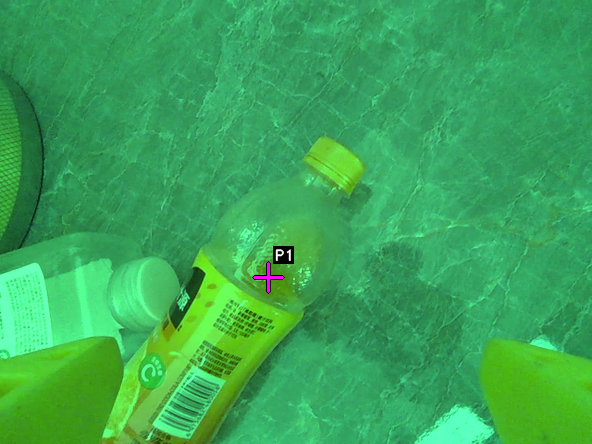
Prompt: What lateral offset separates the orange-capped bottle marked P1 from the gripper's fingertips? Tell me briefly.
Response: 1.4 centimeters left, approximately.

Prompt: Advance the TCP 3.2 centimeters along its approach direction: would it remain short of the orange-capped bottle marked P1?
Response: yes

